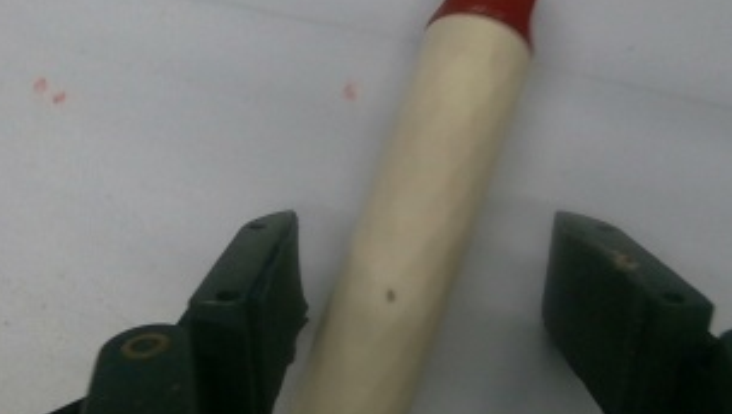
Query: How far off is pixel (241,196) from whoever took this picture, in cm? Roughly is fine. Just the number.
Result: 12
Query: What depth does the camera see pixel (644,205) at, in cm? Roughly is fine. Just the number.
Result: 12
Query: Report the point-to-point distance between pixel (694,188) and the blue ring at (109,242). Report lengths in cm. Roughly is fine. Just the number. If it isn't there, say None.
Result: None
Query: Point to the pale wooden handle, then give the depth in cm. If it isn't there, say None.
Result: (415,246), 10 cm
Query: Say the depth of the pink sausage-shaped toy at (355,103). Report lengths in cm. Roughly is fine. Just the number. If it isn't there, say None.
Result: None
